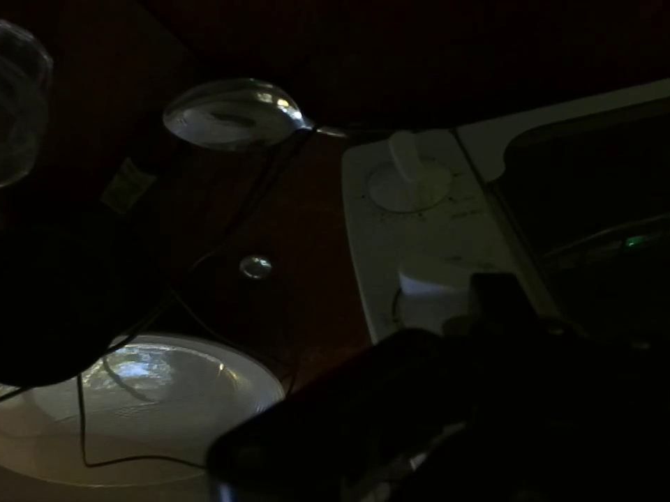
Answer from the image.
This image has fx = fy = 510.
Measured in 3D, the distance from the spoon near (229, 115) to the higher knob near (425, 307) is five inches.
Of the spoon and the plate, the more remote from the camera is the plate.
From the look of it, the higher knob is eight inches from the camera.
